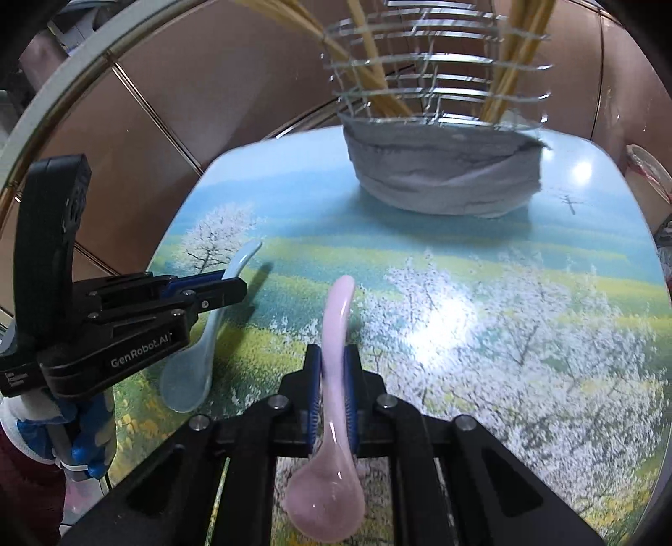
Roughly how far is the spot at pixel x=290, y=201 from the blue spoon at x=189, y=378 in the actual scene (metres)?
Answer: ~0.188 m.
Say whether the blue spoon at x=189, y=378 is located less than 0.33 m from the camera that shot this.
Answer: Yep.
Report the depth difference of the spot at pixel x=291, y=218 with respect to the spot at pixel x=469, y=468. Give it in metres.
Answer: ~0.186 m.
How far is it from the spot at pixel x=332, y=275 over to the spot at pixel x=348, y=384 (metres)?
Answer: ~0.106 m.
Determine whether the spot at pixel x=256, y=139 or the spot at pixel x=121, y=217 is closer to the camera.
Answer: The spot at pixel x=121, y=217.
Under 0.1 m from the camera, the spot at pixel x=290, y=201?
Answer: Nope.
